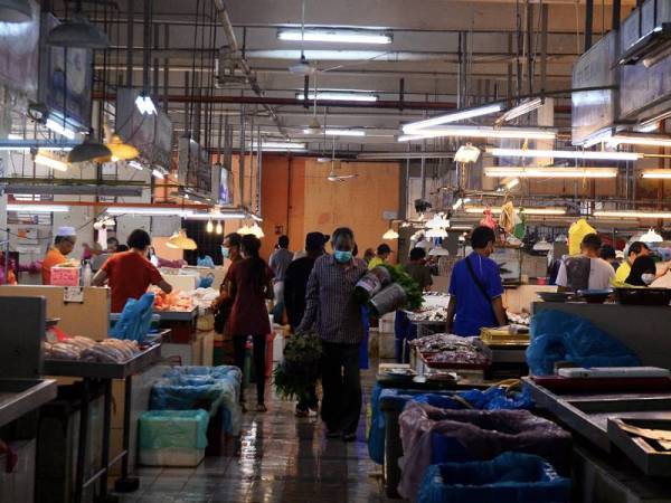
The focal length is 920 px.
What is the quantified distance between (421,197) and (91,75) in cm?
1917

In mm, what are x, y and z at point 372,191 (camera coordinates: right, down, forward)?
(1172, -1872, 28891)

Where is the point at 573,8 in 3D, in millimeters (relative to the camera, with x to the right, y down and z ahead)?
(3280, -3357, 12742)

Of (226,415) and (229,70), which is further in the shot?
(229,70)

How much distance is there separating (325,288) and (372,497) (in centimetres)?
230

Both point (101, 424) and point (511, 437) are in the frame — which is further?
point (101, 424)

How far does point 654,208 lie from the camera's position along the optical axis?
20.7 meters

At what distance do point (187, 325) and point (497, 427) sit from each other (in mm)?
6069

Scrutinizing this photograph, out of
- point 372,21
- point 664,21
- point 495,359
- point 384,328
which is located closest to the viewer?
point 664,21

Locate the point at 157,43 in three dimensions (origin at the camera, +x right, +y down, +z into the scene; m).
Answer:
(-2.60, -3.04, 13.44)

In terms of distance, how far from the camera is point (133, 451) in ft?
23.8

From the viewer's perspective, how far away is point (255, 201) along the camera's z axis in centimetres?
2788

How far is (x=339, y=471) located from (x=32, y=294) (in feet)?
9.04

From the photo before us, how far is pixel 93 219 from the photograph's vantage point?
73.4 feet

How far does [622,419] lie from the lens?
3.42m

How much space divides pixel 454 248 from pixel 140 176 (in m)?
9.96

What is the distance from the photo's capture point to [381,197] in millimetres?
28953

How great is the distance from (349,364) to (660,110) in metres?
3.85

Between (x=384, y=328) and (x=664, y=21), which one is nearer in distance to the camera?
(x=664, y=21)

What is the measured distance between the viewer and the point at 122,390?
7.14m

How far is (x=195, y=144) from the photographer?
1296 centimetres

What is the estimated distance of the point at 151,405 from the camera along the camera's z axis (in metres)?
7.76

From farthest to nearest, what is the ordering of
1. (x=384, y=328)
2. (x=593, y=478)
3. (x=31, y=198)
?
1. (x=31, y=198)
2. (x=384, y=328)
3. (x=593, y=478)
